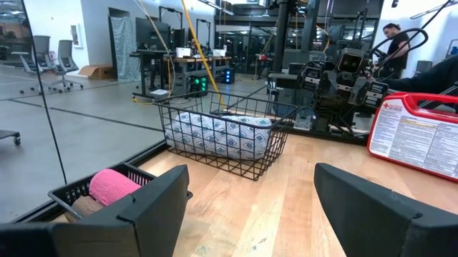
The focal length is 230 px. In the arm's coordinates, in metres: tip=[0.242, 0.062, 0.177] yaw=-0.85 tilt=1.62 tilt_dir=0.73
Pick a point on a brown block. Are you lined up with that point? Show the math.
Brown block: at (86, 205)
Where the gripper would land, going straight down: below the image
Error right in the image ≈ -0.182 m
Error up in the image ≈ 0.146 m
Image right, in the arm's axes = (cos(yaw), sin(yaw)) = (cos(-0.85), sin(-0.85)) = (0.660, -0.751)
Image up, in the arm's axes = (-sin(yaw), cos(yaw)) = (0.751, 0.660)
Move = error right · image right + error up · image up = -0.182 · (0.660, -0.751) + 0.146 · (0.751, 0.660) = (-0.010, 0.233) m
New position = tip + move = (0.242, 0.062) + (-0.010, 0.233) = (0.232, 0.295) m
Distance to move = √((-0.010)² + 0.233²) = 0.233 m
Lined up (within 0.02 m)? 0.233 ≥ 0.02, so no
